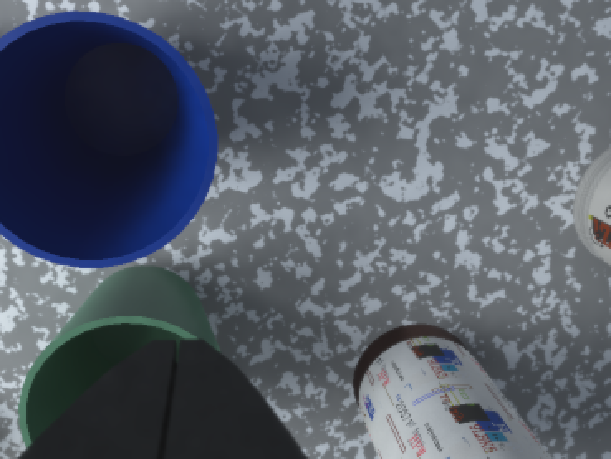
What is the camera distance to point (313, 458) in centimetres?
39.9

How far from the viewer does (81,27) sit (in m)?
0.225

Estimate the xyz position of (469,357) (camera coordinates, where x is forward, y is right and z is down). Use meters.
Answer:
(0.361, 0.080, 0.063)

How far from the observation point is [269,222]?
1.150 ft

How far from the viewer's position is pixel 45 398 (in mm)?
290

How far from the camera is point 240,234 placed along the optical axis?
1.149 ft

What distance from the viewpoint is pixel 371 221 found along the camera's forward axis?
1.177 ft

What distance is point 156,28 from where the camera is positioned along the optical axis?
0.312 meters

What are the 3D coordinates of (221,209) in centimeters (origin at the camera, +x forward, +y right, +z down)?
(34.5, -4.3, -1.0)

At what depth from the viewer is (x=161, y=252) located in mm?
347

